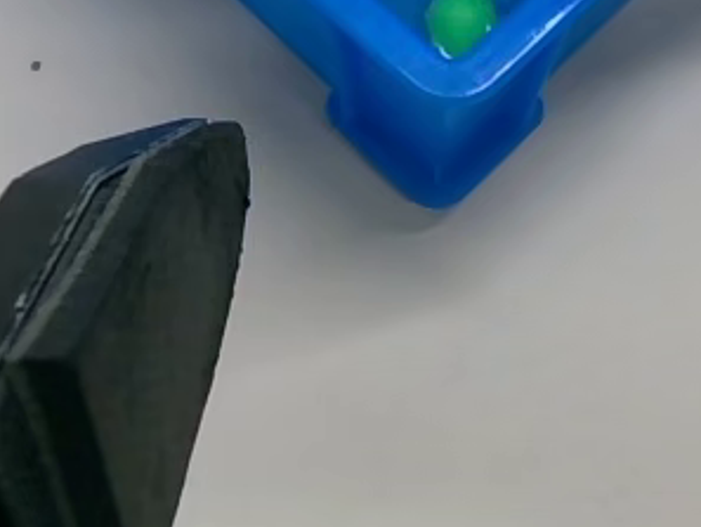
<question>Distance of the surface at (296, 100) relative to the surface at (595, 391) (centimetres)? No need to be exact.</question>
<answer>11 centimeters.</answer>
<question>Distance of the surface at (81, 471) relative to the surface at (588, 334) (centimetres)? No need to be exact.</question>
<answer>19 centimeters.</answer>
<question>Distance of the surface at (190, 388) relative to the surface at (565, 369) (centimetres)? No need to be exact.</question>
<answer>16 centimeters.</answer>
